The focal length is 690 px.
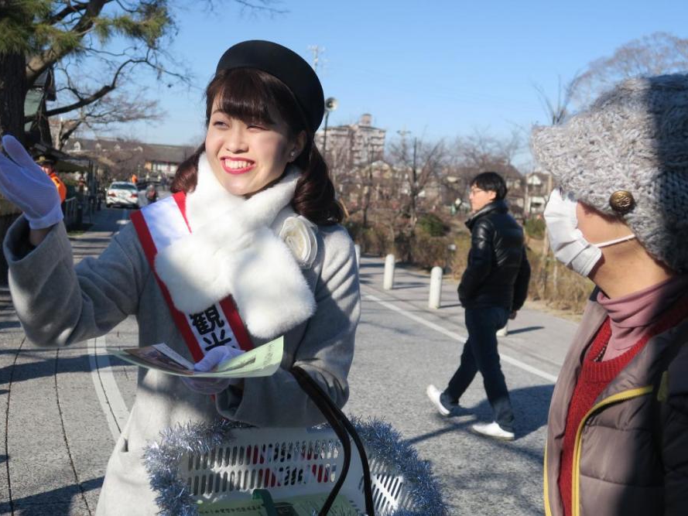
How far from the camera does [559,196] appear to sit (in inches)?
71.2

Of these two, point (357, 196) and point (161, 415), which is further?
point (357, 196)

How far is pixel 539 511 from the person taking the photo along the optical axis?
4.36m

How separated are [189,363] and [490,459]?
13.6ft

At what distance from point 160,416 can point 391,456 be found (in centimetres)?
60

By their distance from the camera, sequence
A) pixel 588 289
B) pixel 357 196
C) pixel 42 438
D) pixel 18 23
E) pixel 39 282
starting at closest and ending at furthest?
pixel 39 282, pixel 42 438, pixel 18 23, pixel 588 289, pixel 357 196

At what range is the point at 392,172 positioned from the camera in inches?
1088

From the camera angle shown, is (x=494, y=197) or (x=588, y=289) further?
(x=588, y=289)

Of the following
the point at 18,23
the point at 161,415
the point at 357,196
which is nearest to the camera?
the point at 161,415

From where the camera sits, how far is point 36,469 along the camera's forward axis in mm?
4183

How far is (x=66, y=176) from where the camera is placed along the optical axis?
43053 mm

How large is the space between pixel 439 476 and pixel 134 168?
2758 inches

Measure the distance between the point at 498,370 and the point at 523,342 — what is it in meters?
4.75

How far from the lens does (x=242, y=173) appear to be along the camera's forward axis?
6.16 feet

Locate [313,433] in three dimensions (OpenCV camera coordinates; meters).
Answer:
(-0.08, 0.44, 1.72)

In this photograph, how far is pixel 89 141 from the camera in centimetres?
6738

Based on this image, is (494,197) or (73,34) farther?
(73,34)

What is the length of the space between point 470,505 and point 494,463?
2.58 feet

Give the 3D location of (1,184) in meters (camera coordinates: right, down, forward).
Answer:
(-0.69, -0.15, 1.39)

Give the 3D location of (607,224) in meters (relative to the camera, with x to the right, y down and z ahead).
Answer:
(0.61, -0.08, 1.60)

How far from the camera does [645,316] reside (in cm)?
156

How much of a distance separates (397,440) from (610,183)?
2.57 feet

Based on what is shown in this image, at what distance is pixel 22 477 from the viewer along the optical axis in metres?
4.05
